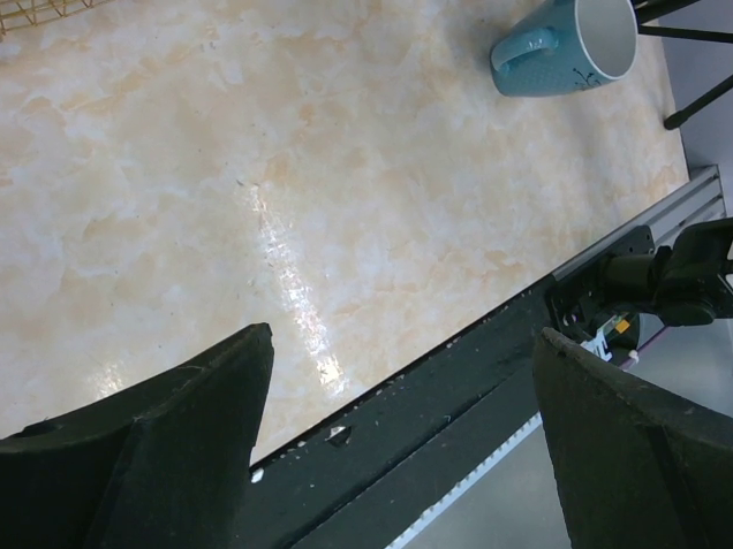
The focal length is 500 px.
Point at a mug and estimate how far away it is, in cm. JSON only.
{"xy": [567, 51], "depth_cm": 37.5}
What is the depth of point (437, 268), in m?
0.424
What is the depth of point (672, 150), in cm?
64.4
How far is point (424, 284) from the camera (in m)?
0.416
